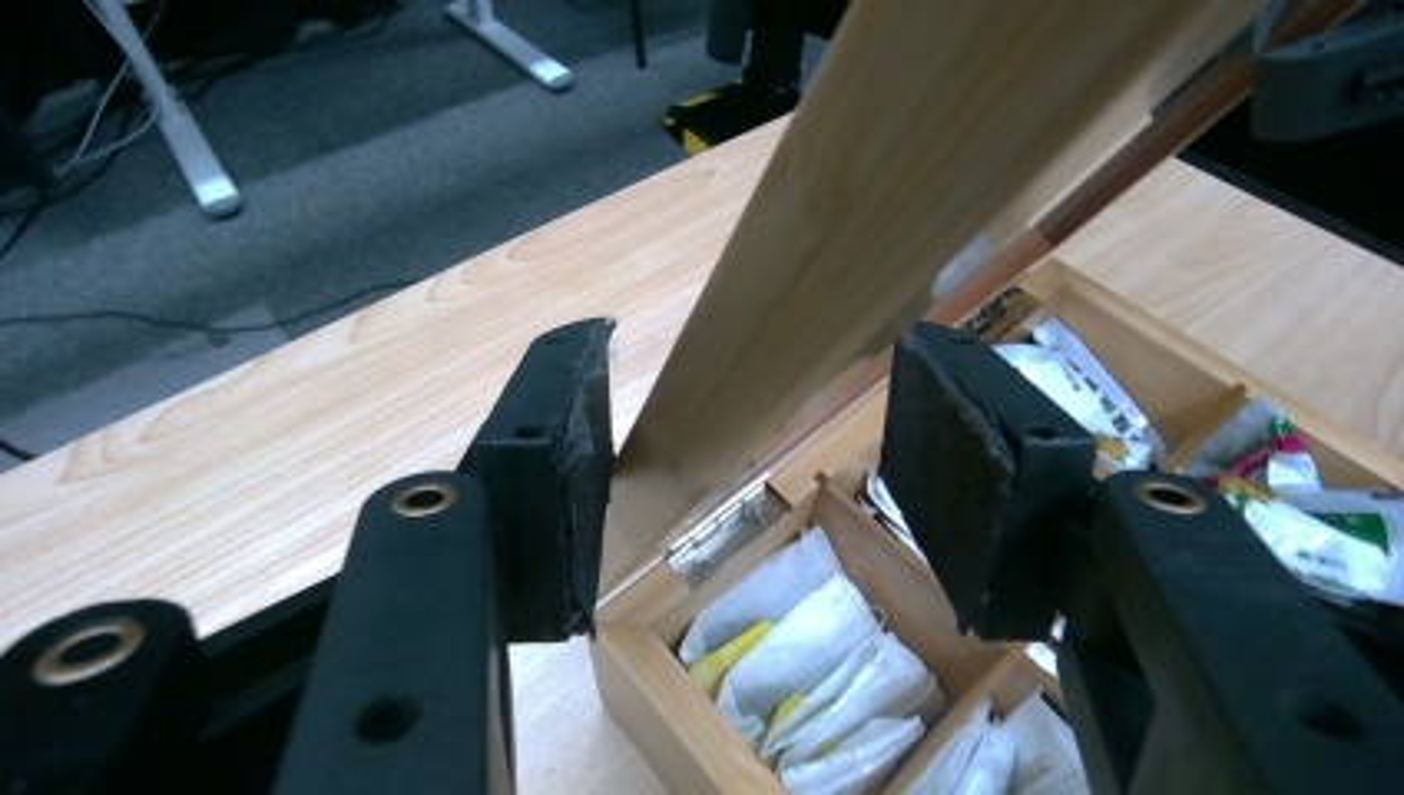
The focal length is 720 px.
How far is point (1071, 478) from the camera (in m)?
0.077
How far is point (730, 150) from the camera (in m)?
0.453
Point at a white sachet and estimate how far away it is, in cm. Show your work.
Location: (822, 631)
Opposite edges: (769, 631), (817, 680)
Size in the image = sqrt((817 - 769)^2 + (680 - 631)^2) = 69 px
Actual size ≈ 2.1 cm
Distance = focal length * actual size / size in the image = 720 * 2.1 / 69 = 21.9 cm
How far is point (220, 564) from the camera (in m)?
0.267
